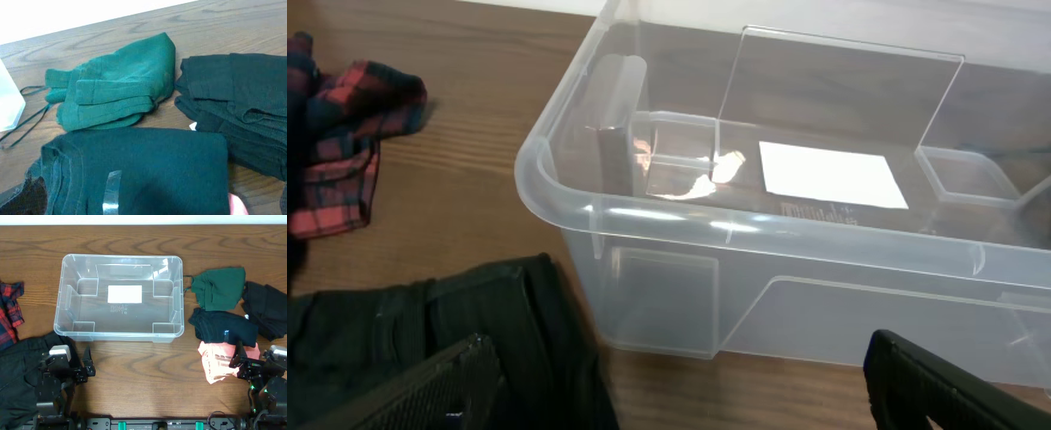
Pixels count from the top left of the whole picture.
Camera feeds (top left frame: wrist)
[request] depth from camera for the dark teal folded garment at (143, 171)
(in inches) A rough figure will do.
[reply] Approximately 7 in.
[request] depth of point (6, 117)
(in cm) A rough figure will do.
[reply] Maybe 37 cm.
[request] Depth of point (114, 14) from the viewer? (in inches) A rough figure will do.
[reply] Roughly 23 in.
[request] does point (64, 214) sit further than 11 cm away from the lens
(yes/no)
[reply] Yes
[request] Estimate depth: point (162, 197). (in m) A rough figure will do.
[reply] The camera is 0.17 m from point (162, 197).
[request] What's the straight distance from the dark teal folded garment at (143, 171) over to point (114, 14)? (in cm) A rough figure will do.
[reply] Roughly 49 cm.
